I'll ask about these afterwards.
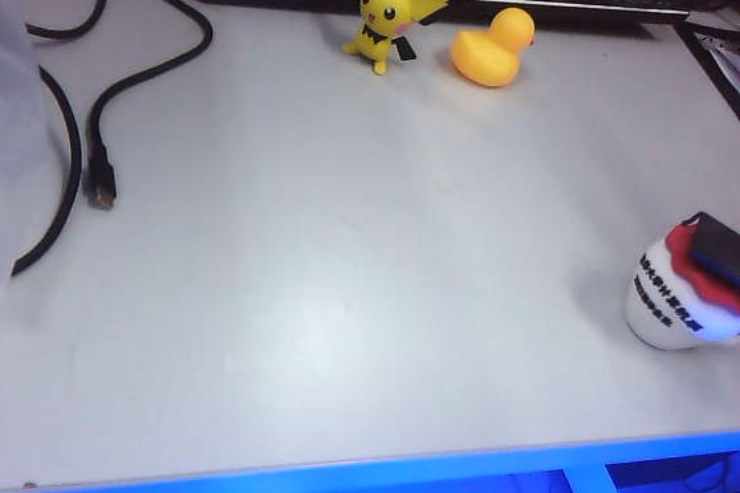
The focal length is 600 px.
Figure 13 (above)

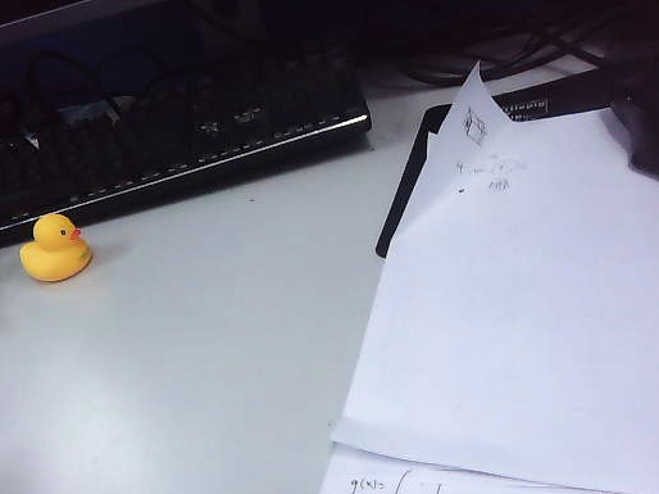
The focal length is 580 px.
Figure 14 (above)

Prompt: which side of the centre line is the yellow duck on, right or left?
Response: left

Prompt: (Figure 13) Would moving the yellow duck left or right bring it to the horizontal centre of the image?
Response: left

